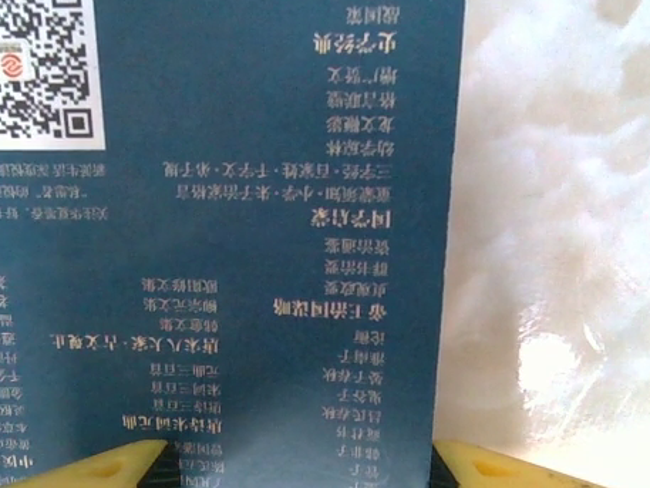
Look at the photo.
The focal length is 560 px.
* **front-most of the surface at [457, 387], the surface at [131, 471]:** The surface at [131, 471].
* **viewer distance to the surface at [454, 26]:** 74 millimeters.
* **measured distance the surface at [306, 41] to the surface at [457, 387]:** 61 millimeters.
